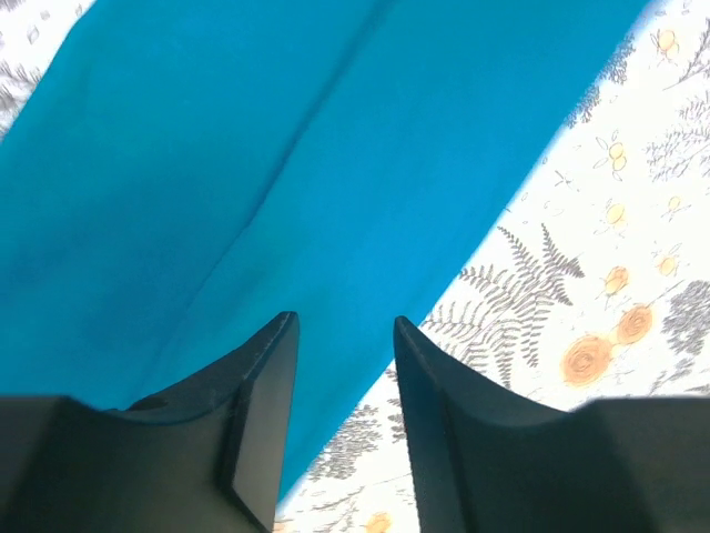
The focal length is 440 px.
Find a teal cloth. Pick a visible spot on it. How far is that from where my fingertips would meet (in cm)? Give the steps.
Where the fingertips would meet: pixel (342, 323), depth ≈ 14.9 cm
Teal cloth: pixel (220, 166), depth ≈ 19.4 cm
Ahead = object depth - fingertip depth = 19.4 - 14.9 = 4.5 cm
Right of the fingertips ≈ -5.5 cm
Down from the fingertips ≈ -6.5 cm
Straight-line distance = sqrt(ahead^2 + right^2 + down^2) = sqrt(4.5^2 + (-5.5)^2 + (-6.5)^2) = 9.6 cm
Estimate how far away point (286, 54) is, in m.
0.187
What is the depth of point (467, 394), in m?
0.079
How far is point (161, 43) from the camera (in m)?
0.175
